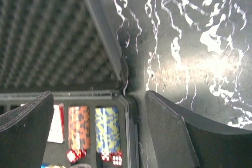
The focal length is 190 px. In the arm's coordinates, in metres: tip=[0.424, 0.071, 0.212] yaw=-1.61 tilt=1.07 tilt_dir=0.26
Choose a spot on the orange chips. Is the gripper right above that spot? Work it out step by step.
Orange chips: at (79, 126)
Spot straight below the gripper: (153, 92)
Offset right in the image ~ -0.107 m
Offset up in the image ~ -0.054 m
Image right, in the arm's axes = (cos(yaw), sin(yaw)) = (cos(-1.61), sin(-1.61)) = (-0.039, -0.999)
Image up, in the arm's axes = (-sin(yaw), cos(yaw)) = (0.999, -0.039)
Move = offset right * image right + offset up * image up = -0.107 * (-0.039, -0.999) + (-0.054) * (0.999, -0.039) = (-0.050, 0.109) m
Target = tip + move = (0.424, 0.071) + (-0.050, 0.109) = (0.374, 0.180) m
Length of the move = sqrt((-0.050)**2 + 0.109**2) = 0.120 m
Lined up (within 0.02 m)? 0.120 >= 0.02, so no
